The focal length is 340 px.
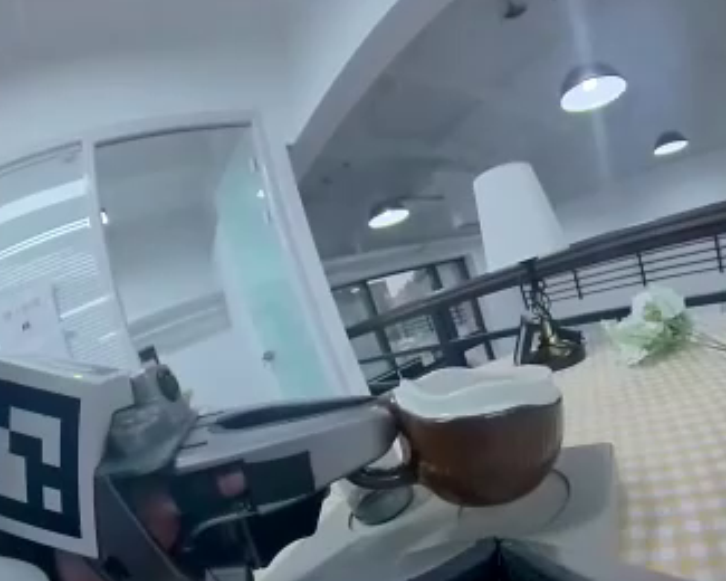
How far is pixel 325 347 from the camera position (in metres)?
1.908

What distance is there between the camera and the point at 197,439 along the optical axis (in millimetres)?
145

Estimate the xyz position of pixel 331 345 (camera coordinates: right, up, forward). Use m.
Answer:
(-0.177, -0.294, 1.924)

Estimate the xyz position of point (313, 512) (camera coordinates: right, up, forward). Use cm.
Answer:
(-3.3, -11.1, 15.8)

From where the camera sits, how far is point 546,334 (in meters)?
0.512

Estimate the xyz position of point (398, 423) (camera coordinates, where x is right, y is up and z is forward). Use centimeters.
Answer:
(1.6, -6.8, 16.7)

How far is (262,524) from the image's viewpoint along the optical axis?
0.487ft

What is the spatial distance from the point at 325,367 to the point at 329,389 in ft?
0.423

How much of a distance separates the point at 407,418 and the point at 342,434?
0.038 meters

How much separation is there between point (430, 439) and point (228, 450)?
90mm

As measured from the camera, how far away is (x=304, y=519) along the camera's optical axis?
0.157m

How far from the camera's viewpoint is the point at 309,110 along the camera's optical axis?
6.270ft

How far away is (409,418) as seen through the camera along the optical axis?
16.1cm

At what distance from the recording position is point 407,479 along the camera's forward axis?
163mm

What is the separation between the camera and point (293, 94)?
1.871m
